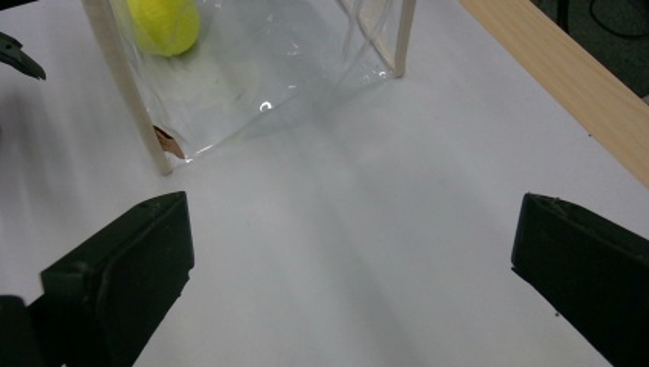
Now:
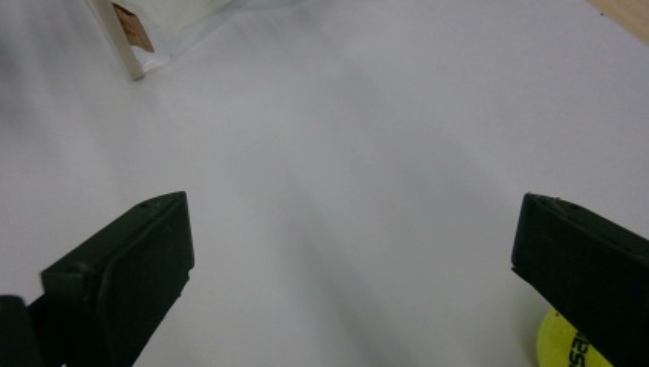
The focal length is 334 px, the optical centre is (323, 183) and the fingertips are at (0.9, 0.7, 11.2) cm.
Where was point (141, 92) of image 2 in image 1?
[169, 185]
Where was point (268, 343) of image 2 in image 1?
out of view
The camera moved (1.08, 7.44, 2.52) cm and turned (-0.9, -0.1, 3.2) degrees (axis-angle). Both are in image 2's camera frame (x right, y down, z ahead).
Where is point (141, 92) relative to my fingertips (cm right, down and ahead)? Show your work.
In image 1: (169, 185)
Lens distortion: small
Corrected for the turn = (169, 185) rotated by (0.9, 0.1, -3.2) degrees = (170, 188)
Parallax in y = 188 − 92 = 96 px
Pixels from centre = 188 − 183 = 5 px
Depth = (focal length × move down − pixels from centre × move ahead) ÷ parallax = (334 × 7.44 − 5 × 2.52) ÷ 96 = (2484.96 − 12.6) ÷ 96 = 2472.36 ÷ 96 = 25.8 cm
Right of the camera ≈ -14.3 cm
Down from the camera ≈ -7.0 cm
From the fingertips = (right, down, depth) − fingertips = (-14.3, -7.0, 25.8) − (0.9, 0.7, 11.2) = (-15.2, -7.7, 14.6) cm
Would closing now pinch that exact spot? no
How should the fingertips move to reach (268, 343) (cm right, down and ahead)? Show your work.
In image 1: out of view, so can't triangulate
Depth ≈ 17.9 cm
Right of the camera = (x − centre x) × depth ÷ focal length = (268 − 323) × 17.9 ÷ 334 = -2.9 cm
Down from the camera = (y − centre y) × depth ÷ focal length = (343 − 183) × 17.9 ÷ 334 = 8.6 cm
From the fingertips = (right, down, depth) − fingertips = (-2.9, 8.6, 17.9) − (0.9, 0.7, 11.2) = (-3.8, 7.9, 6.7) cm
Would closing now pinch that exact spot? no
